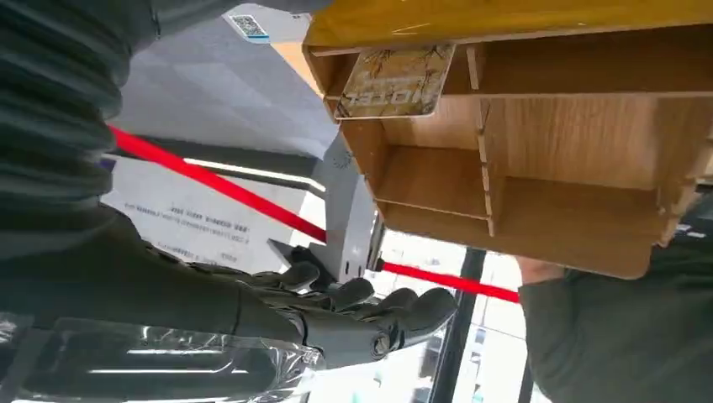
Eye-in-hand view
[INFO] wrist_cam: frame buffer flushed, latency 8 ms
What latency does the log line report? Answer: 8 ms
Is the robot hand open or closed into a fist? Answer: Open
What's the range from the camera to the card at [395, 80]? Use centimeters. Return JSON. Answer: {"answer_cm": 17.8}
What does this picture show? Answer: A dark robotic hand reaches out near a wooden compartment shelf, with a red barrier strap, a sign board and a person in a dark green top in the background.
